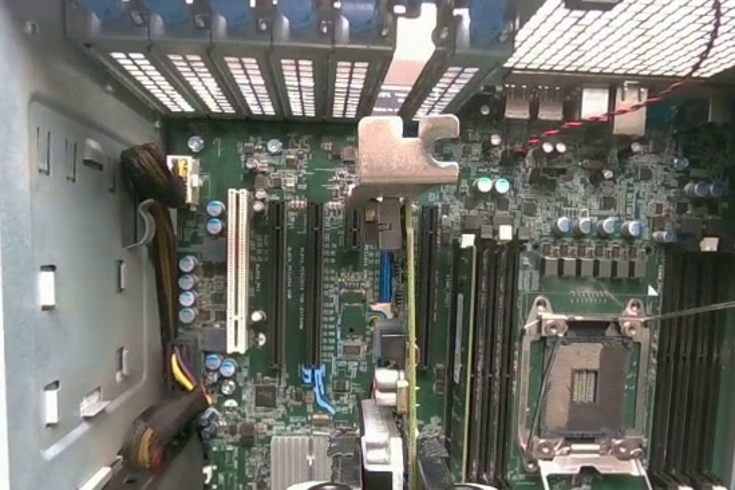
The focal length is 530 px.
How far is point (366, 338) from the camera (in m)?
0.29
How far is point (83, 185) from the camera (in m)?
0.19
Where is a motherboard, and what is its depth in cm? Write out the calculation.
Position in the image: (569, 237)
Edges: (180, 321), (730, 328)
Span in the image = √((730 - 180)² + (328 - 321)²) = 550 px
Actual span ≈ 31.5 cm
Distance from the camera = focal length × actual span / span in the image = 530 × 31.5 / 550 = 30.4 cm
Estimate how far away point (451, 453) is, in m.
0.30
